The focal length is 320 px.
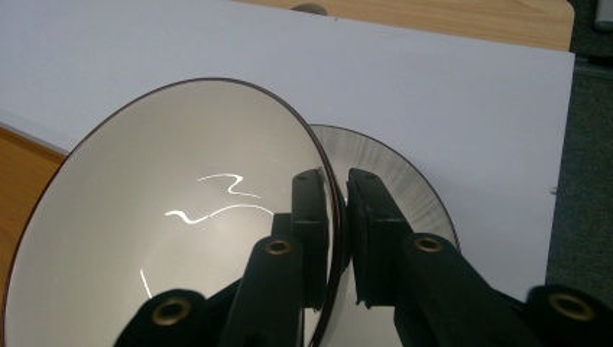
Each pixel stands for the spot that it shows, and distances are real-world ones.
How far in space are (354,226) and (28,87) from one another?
1.362ft

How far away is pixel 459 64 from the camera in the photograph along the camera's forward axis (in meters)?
0.259

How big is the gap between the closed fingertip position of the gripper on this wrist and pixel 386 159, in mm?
101

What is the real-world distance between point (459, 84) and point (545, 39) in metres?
0.111

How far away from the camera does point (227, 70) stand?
0.299 m

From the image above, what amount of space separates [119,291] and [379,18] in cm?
32.3

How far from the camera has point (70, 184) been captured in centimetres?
14.1

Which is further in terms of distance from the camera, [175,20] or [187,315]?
[175,20]

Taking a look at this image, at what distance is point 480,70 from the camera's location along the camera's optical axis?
0.830ft

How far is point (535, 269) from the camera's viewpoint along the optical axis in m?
0.186

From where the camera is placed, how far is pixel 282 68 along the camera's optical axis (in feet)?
0.946

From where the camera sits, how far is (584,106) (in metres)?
0.884

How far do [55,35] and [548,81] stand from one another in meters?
0.512

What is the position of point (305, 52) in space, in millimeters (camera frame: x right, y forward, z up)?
(0, 292, 112)

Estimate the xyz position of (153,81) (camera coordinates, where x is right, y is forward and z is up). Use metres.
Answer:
(-0.150, 0.309, 0.090)

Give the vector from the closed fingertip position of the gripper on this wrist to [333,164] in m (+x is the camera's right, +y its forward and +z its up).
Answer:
(0.010, 0.103, 0.013)

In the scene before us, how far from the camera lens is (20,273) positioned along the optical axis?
0.116 meters

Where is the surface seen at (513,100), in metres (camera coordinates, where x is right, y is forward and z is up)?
(0.157, 0.236, 0.055)

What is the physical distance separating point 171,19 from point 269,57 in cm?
14.1

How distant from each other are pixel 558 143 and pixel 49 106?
451mm

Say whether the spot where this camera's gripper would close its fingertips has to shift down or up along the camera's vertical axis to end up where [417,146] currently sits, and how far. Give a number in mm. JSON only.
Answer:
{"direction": "up", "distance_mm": 26}

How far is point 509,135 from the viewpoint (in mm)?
225

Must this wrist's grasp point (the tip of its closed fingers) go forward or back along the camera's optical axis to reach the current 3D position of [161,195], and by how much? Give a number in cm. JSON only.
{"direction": "forward", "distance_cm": 5.9}

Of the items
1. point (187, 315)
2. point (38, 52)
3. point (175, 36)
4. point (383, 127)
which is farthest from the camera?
point (38, 52)

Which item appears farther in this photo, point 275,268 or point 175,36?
point 175,36

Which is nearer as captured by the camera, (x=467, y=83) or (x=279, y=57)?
(x=467, y=83)

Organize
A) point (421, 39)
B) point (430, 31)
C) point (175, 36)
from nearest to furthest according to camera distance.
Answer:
point (421, 39), point (430, 31), point (175, 36)
